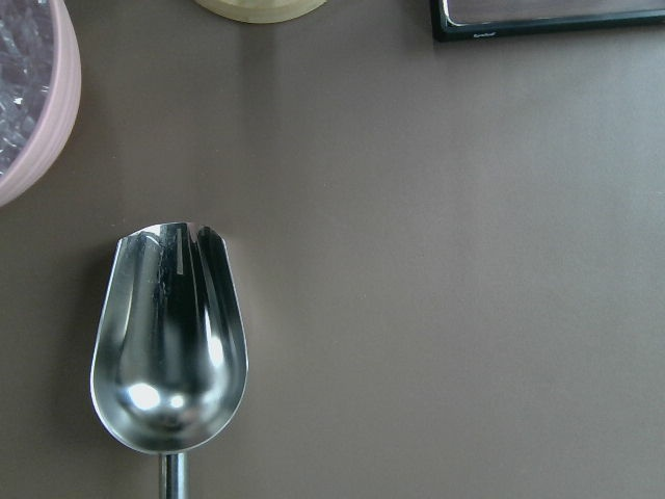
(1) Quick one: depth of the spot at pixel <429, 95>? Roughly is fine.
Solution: Close to 0.35 metres.
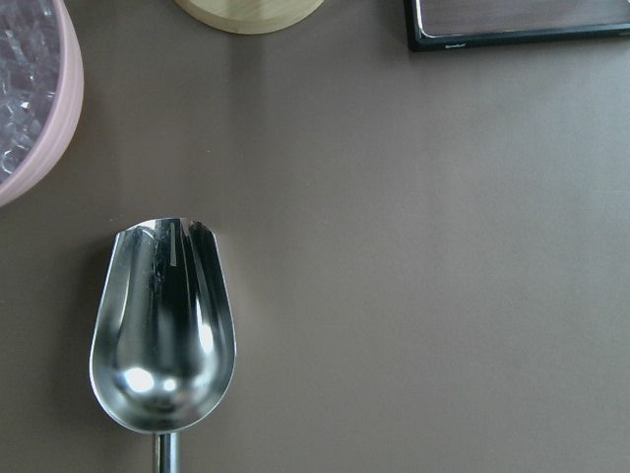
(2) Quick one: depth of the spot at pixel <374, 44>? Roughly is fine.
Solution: Close to 0.36 metres.
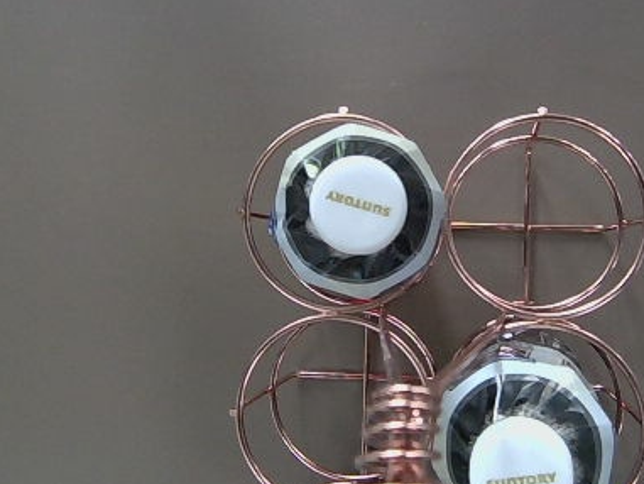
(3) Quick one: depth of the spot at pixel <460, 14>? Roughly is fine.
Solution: Close to 0.45 metres.
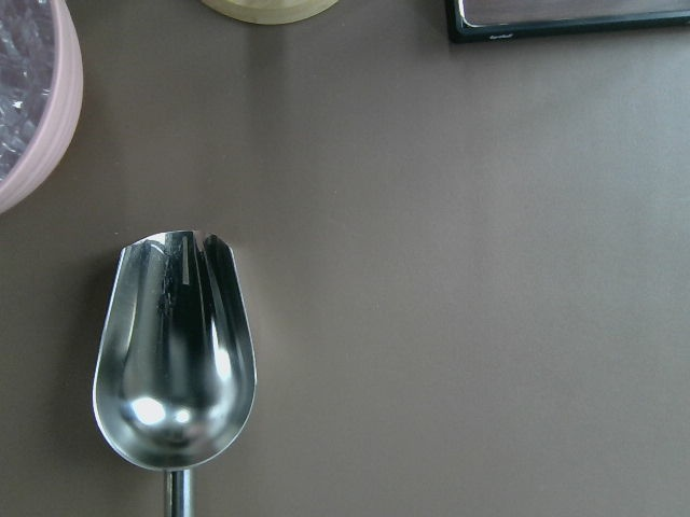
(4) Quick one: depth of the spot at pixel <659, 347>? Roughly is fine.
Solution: Close to 0.36 metres.
